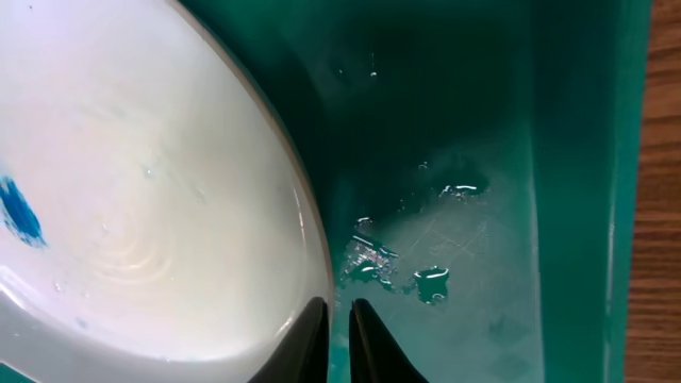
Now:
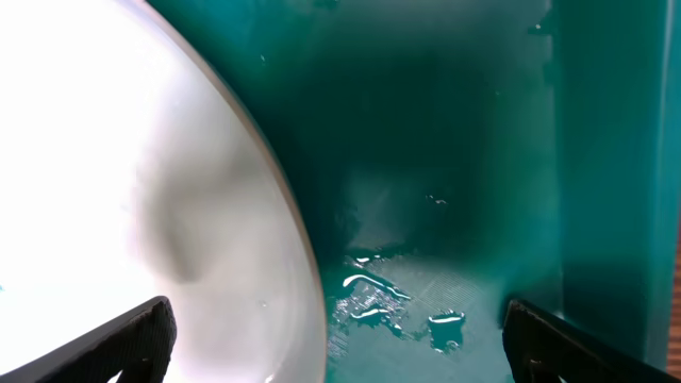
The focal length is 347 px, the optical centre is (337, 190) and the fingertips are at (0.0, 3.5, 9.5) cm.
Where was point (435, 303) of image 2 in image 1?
[421, 260]
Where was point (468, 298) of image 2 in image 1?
[451, 255]
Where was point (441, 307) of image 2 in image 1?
[426, 264]
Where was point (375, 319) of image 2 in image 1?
[367, 275]
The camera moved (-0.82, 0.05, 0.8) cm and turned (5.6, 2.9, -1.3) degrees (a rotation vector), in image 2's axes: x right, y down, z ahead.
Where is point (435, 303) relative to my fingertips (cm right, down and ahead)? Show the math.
In image 1: (421, 260)
Lens distortion: small
Corrected for the turn = (421, 260) rotated by (-5.6, -2.9, 1.3) degrees = (402, 297)
Shift in x = 402 - 435 = -33 px
Pixels from centre = 402 - 337 = 65 px
Depth = (focal length * move right - pixels from centre * move ahead) / shift = (347 * (-0.82) - 65 * 0.8) / (-33) = (-284.54 - 52) / (-33) = -336.54 / (-33) = 10.2 cm
Right of the camera = (x - centre x) * depth / focal length = (435 - 337) * 10.2 / 347 = 2.9 cm
Down from the camera = (y - centre y) * depth / focal length = (303 - 190) * 10.2 / 347 = 3.3 cm
From the fingertips = (right, down, depth) - fingertips = (2.9, 3.3, 10.2) - (0.0, 3.5, 9.5) = (2.9, -0.2, 0.7) cm
Would closing now pinch that exact spot? maybe
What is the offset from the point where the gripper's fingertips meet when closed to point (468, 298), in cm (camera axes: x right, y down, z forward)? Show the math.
In image 1: (451, 255)
Lens distortion: small
Corrected for the turn = (451, 255) rotated by (-5.6, -2.9, 1.3) degrees = (432, 292)
Shift in x = 432 - 468 = -36 px
Pixels from centre = 432 - 337 = 95 px
Depth = (focal length * move right - pixels from centre * move ahead) / shift = (347 * (-0.82) - 95 * 0.8) / (-36) = (-284.54 - 76) / (-36) = -360.54 / (-36) = 10.0 cm
Right of the camera = (x - centre x) * depth / focal length = (468 - 337) * 10.0 / 347 = 3.8 cm
Down from the camera = (y - centre y) * depth / focal length = (298 - 190) * 10.0 / 347 = 3.1 cm
From the fingertips = (right, down, depth) - fingertips = (3.8, 3.1, 10.0) - (0.0, 3.5, 9.5) = (3.8, -0.4, 0.5) cm
Would closing now pinch that exact spot? maybe
